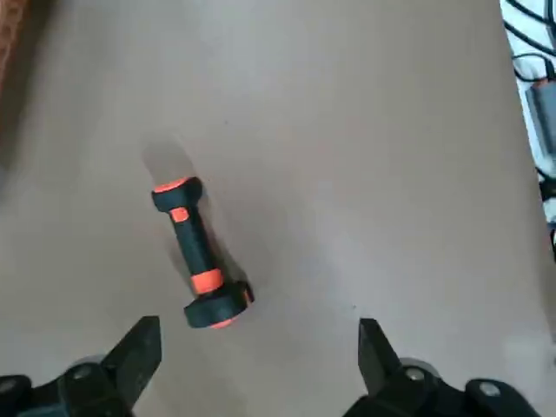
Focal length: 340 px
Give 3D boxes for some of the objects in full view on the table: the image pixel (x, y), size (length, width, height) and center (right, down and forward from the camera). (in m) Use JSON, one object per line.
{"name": "black and orange dumbbell", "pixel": [219, 300], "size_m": [0.160, 0.066, 0.086], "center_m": [-0.091, 0.044, 0.384]}

